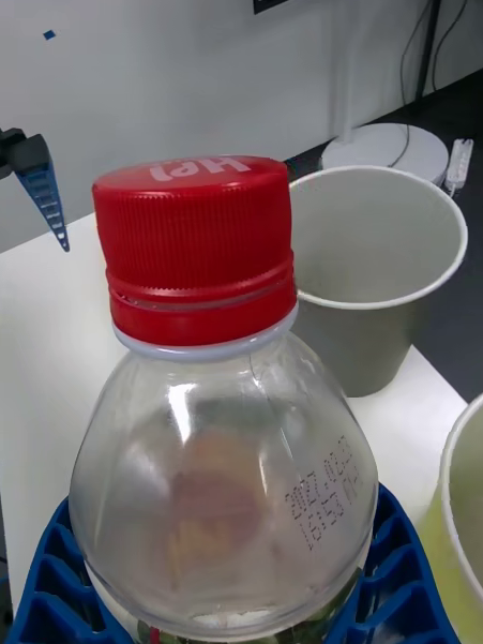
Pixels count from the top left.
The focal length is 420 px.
| measured depth of point (305, 144) | 2.23 m |
| nearest to cam (point (436, 378)|point (416, 100)) | Point (436, 378) |
| depth of point (287, 125) | 2.09 m |
